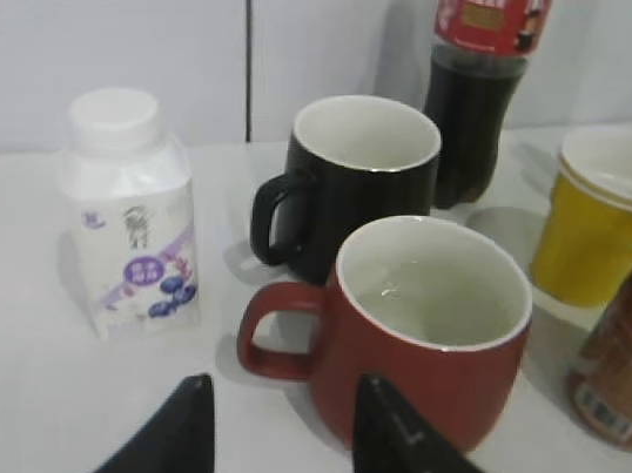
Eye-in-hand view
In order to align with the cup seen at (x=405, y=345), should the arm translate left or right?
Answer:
Right.
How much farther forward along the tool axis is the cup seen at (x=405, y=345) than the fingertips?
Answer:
Approx. 8.1 centimetres.
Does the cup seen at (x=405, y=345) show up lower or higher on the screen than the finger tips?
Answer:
Higher.
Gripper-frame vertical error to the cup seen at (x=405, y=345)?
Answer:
Down 2.9 centimetres.
